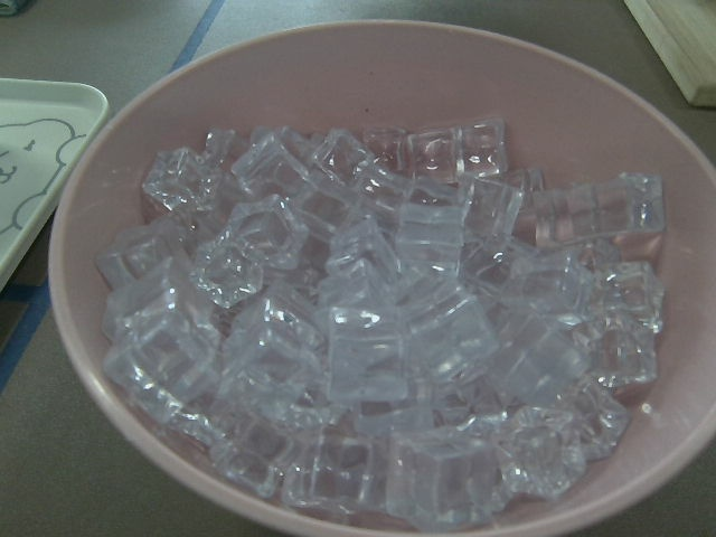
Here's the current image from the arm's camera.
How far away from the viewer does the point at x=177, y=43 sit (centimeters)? around 38.8cm
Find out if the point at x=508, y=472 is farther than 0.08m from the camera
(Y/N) Y
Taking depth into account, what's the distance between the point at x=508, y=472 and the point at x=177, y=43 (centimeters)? around 37.7cm
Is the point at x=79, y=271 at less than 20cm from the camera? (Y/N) Y
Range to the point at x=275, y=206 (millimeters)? around 197mm
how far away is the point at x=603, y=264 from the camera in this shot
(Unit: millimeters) around 183mm
